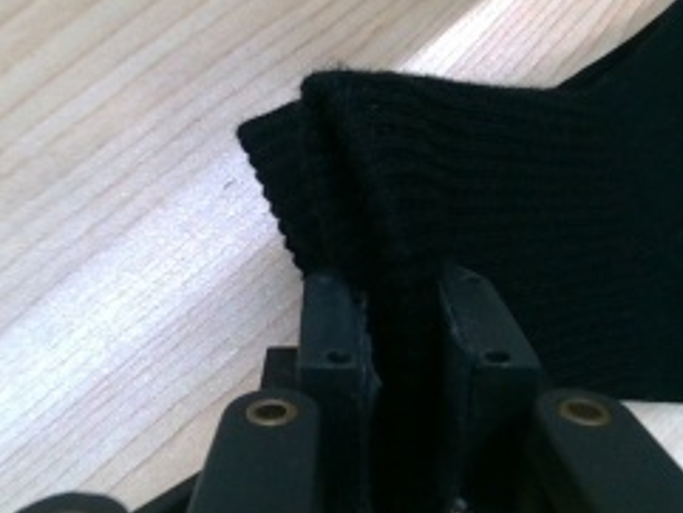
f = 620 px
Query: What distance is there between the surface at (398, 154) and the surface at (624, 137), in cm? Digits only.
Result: 10.7
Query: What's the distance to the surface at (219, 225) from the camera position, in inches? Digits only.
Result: 6.4
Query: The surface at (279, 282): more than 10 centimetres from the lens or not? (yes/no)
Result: Yes.
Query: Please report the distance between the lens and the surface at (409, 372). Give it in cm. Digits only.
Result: 9.1
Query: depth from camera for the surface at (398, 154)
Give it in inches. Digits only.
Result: 3.8
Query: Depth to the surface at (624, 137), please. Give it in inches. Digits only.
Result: 6.9
